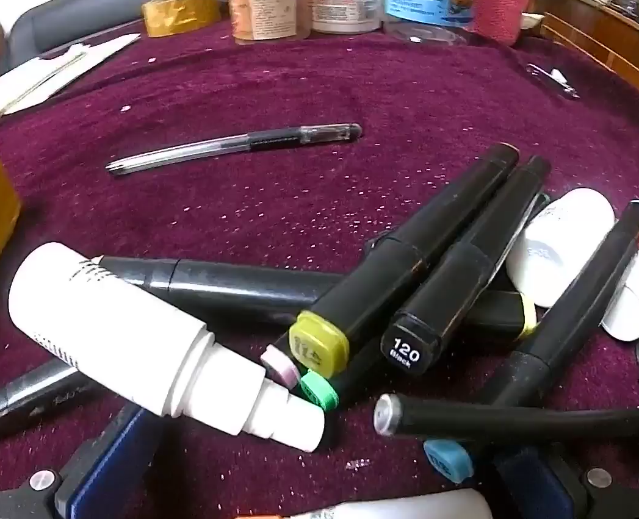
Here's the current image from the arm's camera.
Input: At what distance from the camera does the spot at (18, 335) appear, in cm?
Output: Somewhere near 9.6 cm.
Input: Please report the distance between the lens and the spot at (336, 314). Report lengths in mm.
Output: Close to 78 mm.
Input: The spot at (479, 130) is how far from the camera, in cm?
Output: The depth is 17.8 cm.
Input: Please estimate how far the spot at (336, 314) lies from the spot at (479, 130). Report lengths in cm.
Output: About 15.2 cm apart.
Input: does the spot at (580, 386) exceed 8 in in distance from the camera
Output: No.
